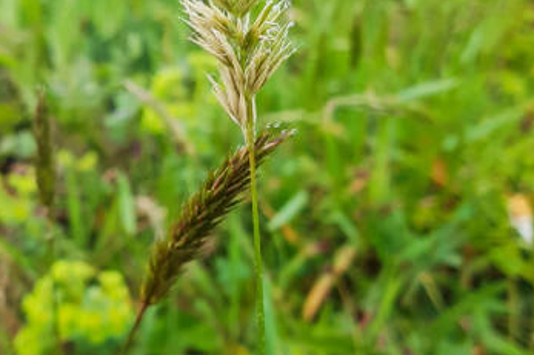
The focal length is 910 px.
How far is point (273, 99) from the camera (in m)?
0.39
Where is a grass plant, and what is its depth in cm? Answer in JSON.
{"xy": [233, 34], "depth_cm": 15.4}
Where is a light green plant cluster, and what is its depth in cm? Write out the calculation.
Position in the image: (73, 309)
Edge pixels: (16, 335), (126, 286)
Size in the image = sqrt((126 - 16)^2 + (335 - 286)^2) = 120 px
Real size ≈ 4.0 cm
Depth = focal length * real size / size in the image = 910 * 4.0 / 120 = 30.3 cm
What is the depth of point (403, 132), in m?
0.37
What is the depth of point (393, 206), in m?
0.34
